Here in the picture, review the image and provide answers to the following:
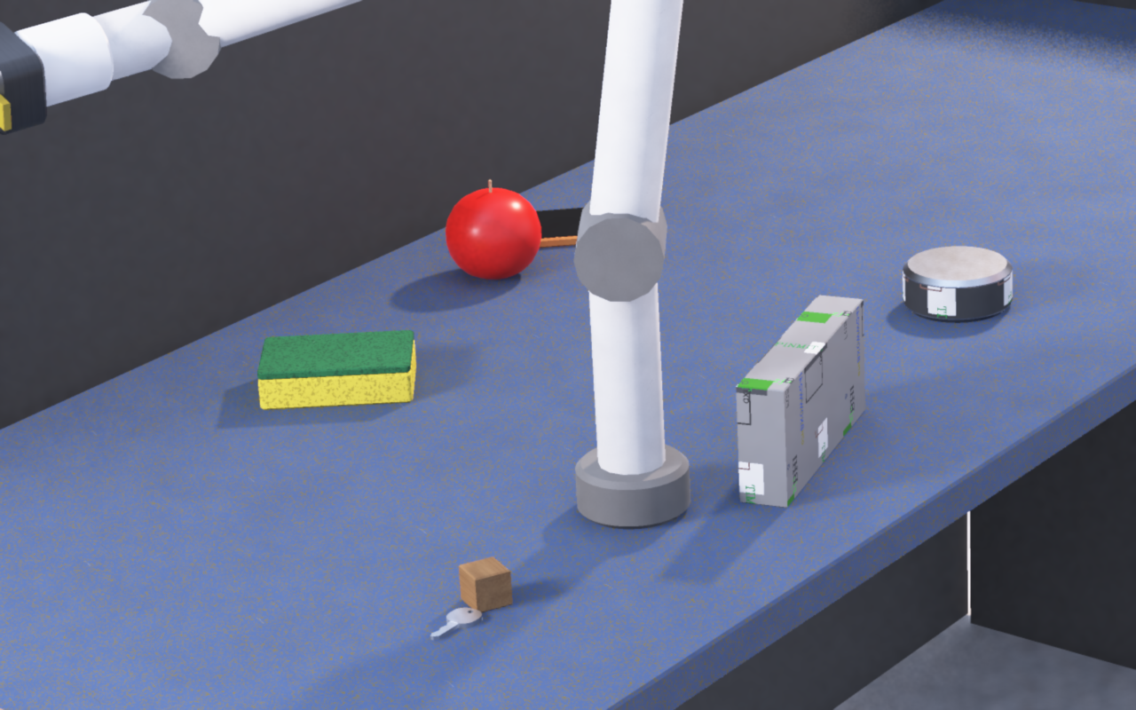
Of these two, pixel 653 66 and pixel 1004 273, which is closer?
pixel 653 66

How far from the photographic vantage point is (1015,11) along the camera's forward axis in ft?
10.863

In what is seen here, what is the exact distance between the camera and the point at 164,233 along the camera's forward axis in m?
2.562

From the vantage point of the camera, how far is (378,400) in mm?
2429

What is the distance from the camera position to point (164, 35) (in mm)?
2254

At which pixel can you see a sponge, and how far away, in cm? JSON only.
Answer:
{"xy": [337, 370], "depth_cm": 242.0}

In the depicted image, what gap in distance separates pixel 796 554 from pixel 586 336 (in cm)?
43.2

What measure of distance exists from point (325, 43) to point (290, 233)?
0.158 metres

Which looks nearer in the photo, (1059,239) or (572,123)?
(1059,239)

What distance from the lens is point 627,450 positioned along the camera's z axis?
86.48 inches

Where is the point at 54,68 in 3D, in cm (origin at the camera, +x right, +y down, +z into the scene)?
(-34.8, -19.4, 220.7)

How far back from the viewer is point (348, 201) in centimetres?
272.7

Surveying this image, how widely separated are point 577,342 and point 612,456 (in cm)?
33.6

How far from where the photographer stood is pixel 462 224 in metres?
2.633

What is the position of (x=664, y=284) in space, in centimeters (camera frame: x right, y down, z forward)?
(7.8, -5.7, 263.6)

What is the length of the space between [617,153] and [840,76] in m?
1.050

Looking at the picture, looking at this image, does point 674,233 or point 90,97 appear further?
point 674,233

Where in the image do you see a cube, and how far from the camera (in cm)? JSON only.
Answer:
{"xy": [485, 584], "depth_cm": 209.2}

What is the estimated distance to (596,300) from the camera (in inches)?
85.27
